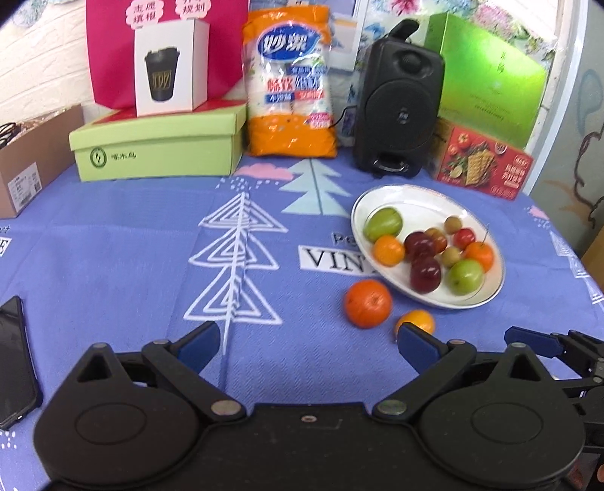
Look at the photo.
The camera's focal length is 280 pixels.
Q: First claim: the green shoebox is not nearer the camera than the orange tangerine at (367, 303). Second claim: the orange tangerine at (367, 303) is not nearer the camera than the green shoebox. Which is mistaken, the second claim or the first claim?
A: the second claim
Q: If this photo were printed and then turned round through a full circle, which side would the green shoebox be on, left or right?
A: left
Q: From the camera's view, to catch the orange tangerine at (367, 303) before it topples sideways into the green shoebox, put the support on its right or left side?
A: left
Q: Which side of centre would the white cup box at (172, 62) appear on in a copy of this photo wrongly mirrored left-to-right once, left or right?
A: right
Q: Suppose you trimmed away the right half of the picture. Would most of the white plate at (406, 198) remain?
A: no
